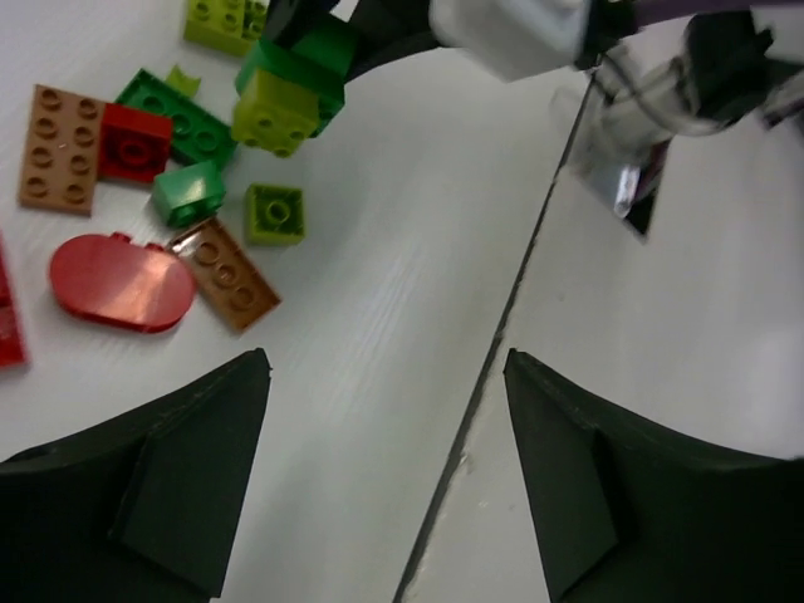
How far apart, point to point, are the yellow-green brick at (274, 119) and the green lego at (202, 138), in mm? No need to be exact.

88 mm.

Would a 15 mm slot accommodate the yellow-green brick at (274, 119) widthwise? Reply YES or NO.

NO.

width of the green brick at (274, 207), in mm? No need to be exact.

34 mm.

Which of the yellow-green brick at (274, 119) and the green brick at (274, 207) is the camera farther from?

The green brick.

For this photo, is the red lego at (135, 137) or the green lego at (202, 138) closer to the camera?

The red lego.

